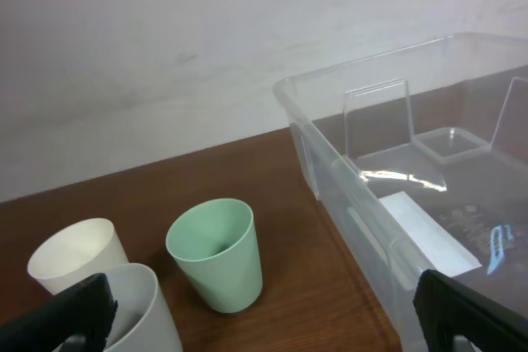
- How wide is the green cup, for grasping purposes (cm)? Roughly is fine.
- A grasp on the green cup requires a jaw opening of about 7 cm.
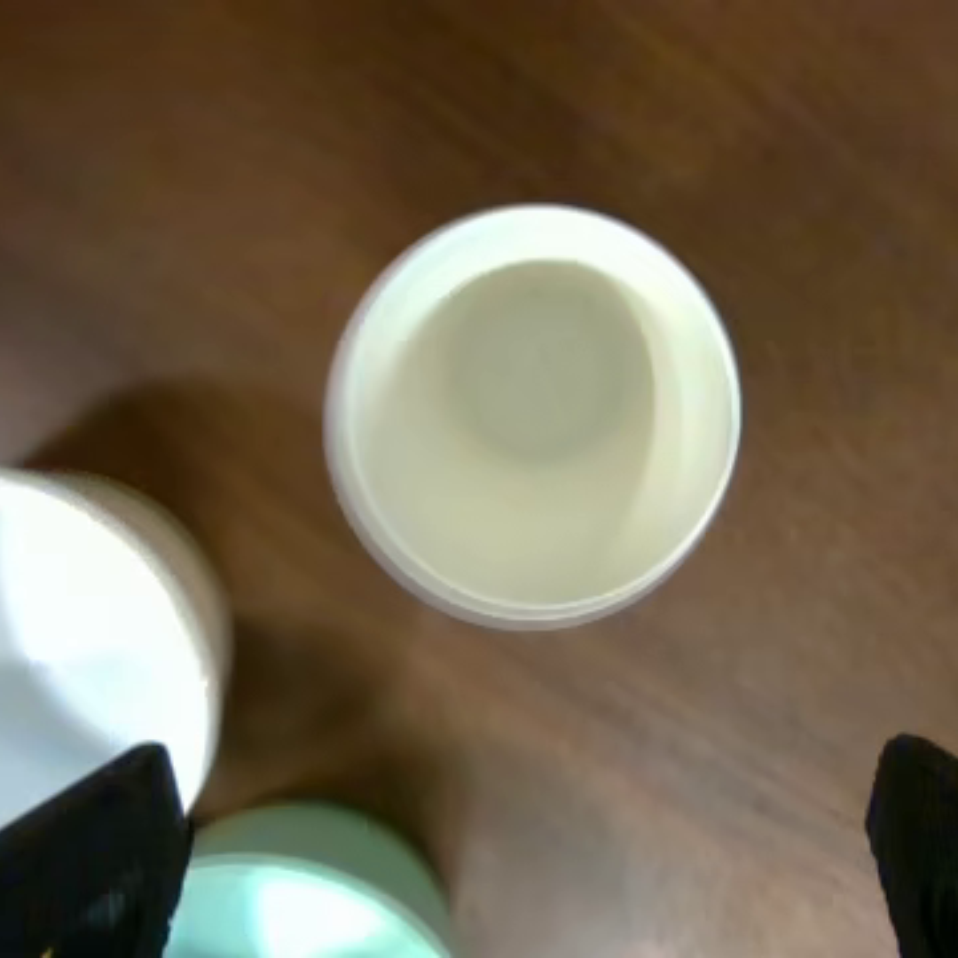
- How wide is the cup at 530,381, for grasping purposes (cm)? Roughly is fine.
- A grasp on the cup at 530,381 requires a jaw opening of about 8 cm.
